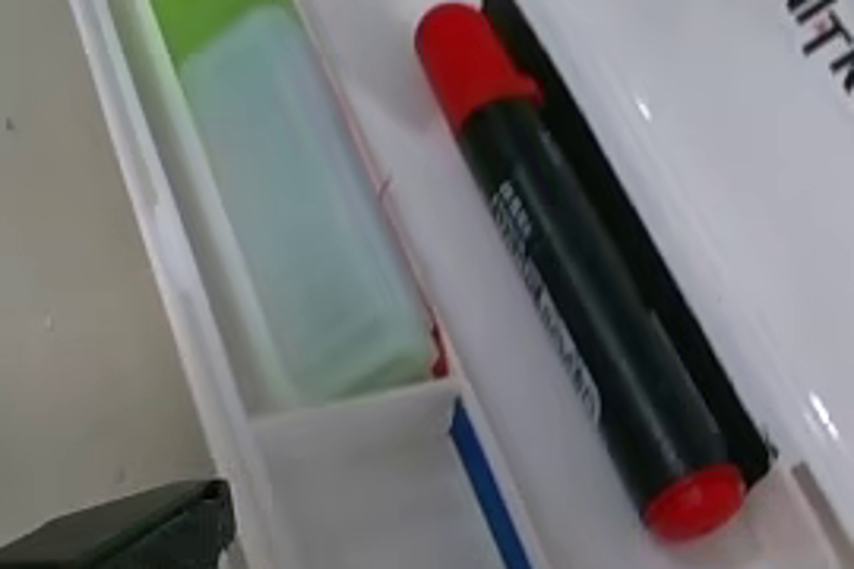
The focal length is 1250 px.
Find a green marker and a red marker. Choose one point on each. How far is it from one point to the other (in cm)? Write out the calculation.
Green marker: pixel (340, 305), depth ≈ 20.3 cm
Red marker: pixel (621, 361), depth ≈ 20.7 cm
Gap in the image plane ≈ 4.7 cm
Depth gap = 20.7 - 20.3 = 0.4 cm
Straight-line distance = √(gap in the image plane² + depth gap²) = √(4.7² + 0.4²) = 4.7 cm
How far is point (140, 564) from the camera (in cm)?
8.1
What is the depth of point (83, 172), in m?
0.228
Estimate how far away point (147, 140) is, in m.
0.212
